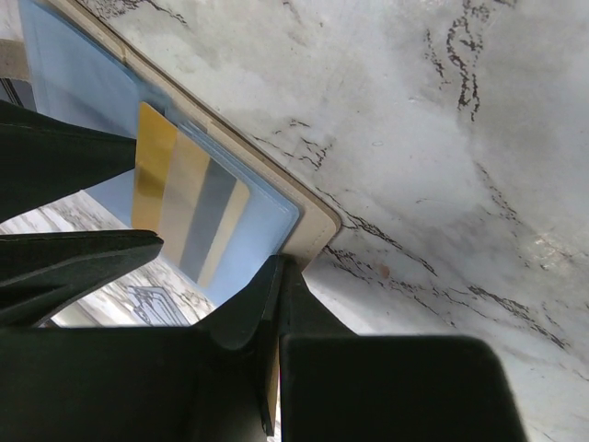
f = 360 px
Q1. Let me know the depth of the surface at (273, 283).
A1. 114mm

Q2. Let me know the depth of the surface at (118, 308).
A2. 344mm

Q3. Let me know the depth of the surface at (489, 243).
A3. 99mm

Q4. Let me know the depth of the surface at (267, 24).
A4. 99mm

